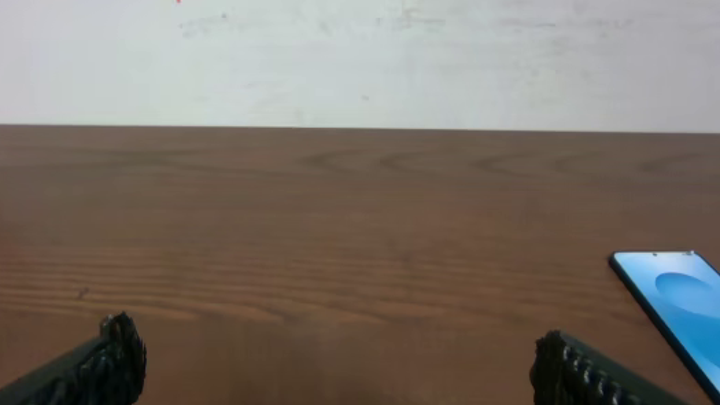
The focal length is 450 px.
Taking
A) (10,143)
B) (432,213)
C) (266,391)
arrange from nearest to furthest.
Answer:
1. (266,391)
2. (432,213)
3. (10,143)

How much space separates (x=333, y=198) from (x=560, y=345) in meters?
0.378

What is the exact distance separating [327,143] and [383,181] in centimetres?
11.8

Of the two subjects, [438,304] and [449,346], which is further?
[438,304]

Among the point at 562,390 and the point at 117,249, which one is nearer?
the point at 562,390

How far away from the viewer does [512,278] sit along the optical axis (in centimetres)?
36.5

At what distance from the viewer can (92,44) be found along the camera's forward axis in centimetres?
54.8

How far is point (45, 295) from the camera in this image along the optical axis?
13.03 inches

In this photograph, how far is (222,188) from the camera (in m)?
0.471

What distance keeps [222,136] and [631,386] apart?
0.572 metres

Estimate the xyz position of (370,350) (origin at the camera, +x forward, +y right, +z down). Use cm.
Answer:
(30.1, 0.7, 9.9)

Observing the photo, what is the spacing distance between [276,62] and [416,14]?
0.183 metres

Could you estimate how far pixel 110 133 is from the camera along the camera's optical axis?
0.586 meters

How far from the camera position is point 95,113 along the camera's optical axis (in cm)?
59.5

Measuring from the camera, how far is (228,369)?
0.927 feet

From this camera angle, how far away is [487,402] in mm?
271

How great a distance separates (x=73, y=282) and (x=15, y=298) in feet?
0.132

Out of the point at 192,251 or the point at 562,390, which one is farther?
the point at 192,251

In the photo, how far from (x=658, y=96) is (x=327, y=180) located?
0.461 meters

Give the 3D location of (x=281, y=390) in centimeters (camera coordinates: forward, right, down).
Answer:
(27.2, -4.8, 11.5)

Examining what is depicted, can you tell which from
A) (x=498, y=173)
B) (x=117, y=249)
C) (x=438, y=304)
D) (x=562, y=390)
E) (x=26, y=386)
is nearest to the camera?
(x=26, y=386)

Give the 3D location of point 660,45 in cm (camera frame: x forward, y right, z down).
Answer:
(56.9, 37.5, -19.6)

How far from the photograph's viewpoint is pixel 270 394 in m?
0.270
